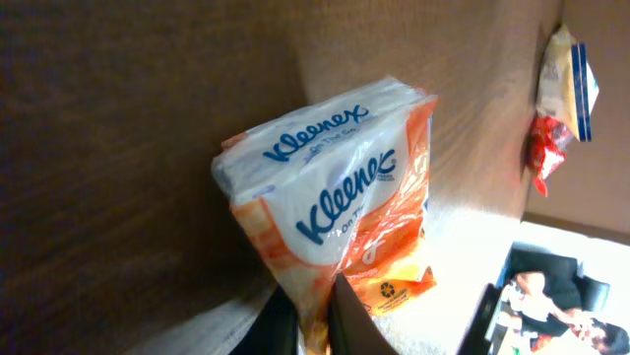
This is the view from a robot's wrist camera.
**Point [328, 92] is how far from the camera, in inches? No need to be exact. Spell it out.**
Four inches.

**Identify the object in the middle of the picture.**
It is an orange and white pack of Kleenex tissues.

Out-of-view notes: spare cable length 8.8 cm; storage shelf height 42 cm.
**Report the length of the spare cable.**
8.8 cm

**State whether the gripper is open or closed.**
Mostly closed

**Which is nearer to us in this shot, the small crinkled packet at [561, 99] or point [499, 261]?**
The small crinkled packet at [561, 99].

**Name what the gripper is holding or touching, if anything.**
A Kleenex tissue pack

